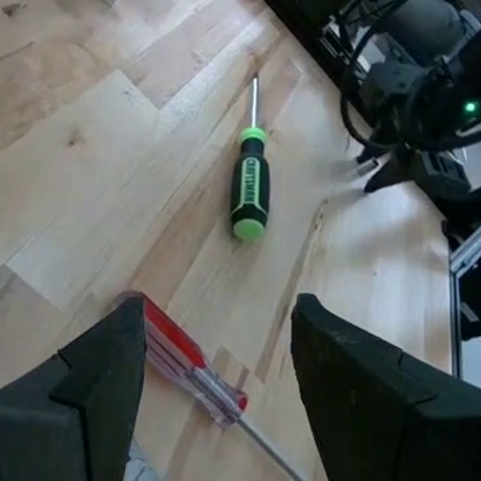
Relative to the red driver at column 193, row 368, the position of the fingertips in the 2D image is higher.
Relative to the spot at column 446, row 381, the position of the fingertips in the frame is higher.
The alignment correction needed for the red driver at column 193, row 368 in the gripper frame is 4 millimetres to the left and 89 millimetres down.
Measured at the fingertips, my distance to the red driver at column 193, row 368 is 137 millimetres.
